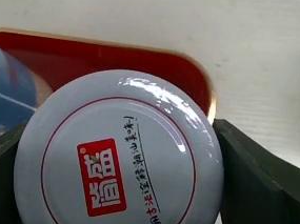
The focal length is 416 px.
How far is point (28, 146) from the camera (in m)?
0.123
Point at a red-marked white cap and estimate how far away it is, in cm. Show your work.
Location: (118, 176)
Edges: (15, 178), (222, 178)
Span in pixels = 222 - 15 = 207 px
Physical span ~ 6.0 cm
Distance = focal length * physical span / span in pixels = 416 * 6.0 / 207 = 12.1 cm
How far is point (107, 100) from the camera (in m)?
0.124
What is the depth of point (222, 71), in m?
0.263
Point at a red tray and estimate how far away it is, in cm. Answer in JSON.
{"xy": [75, 55], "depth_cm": 27.2}
